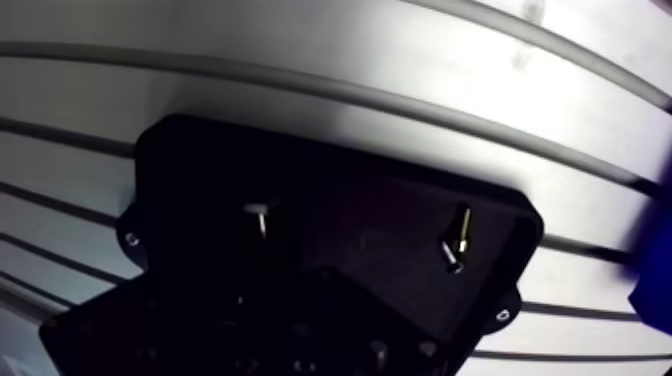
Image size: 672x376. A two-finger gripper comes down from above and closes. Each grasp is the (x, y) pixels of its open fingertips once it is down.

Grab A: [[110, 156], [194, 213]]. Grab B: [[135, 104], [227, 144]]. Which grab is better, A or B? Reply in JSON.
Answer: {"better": "A", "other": "slips"}

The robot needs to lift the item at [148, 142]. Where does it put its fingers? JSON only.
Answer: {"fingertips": [[122, 158], [179, 188]]}

